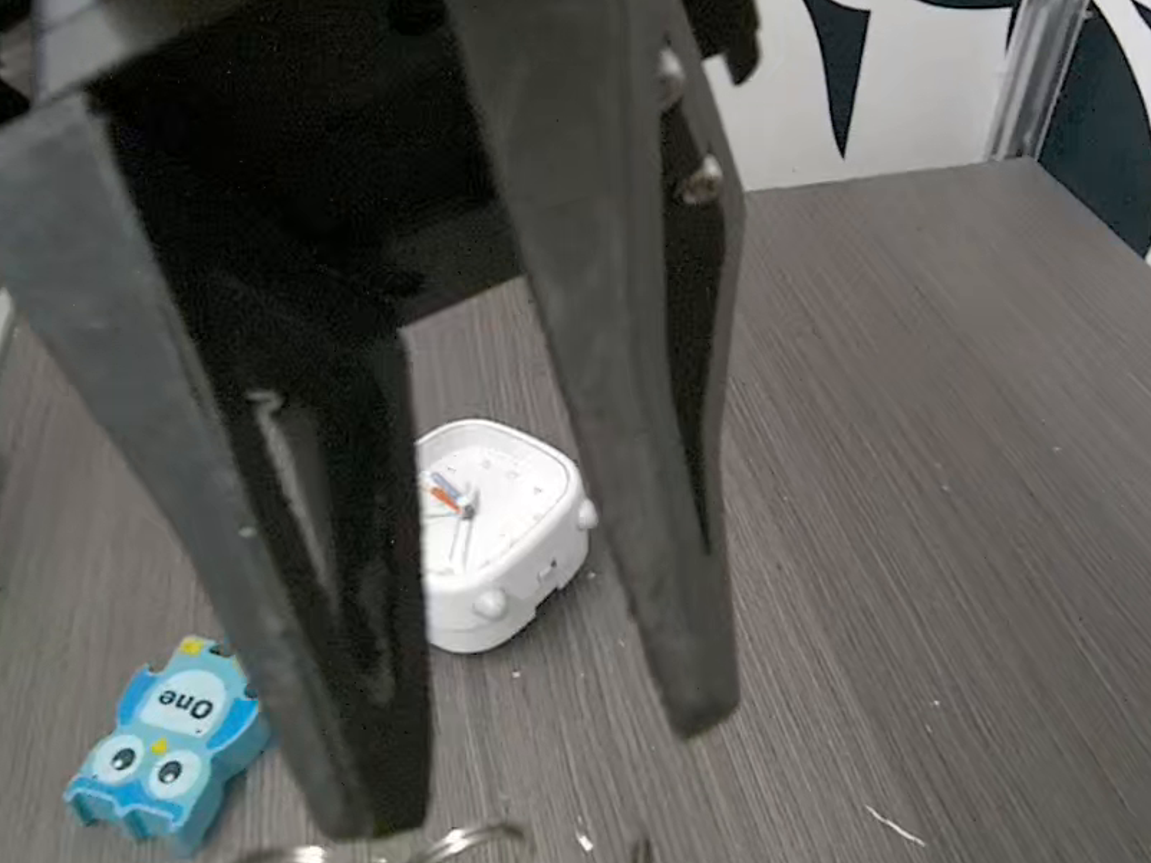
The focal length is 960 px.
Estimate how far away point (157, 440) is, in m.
0.098
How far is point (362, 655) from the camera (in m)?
0.108
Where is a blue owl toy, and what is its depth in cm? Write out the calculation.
Location: (154, 777)
Endpoints: (117, 710), (226, 785)
Apparent size = sqrt((226 - 117)**2 + (785 - 710)**2) = 132 px
Physical size ~ 5.1 cm
Depth = focal length * physical size / apparent size = 960 * 5.1 / 132 = 37.1 cm
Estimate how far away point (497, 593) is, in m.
0.382
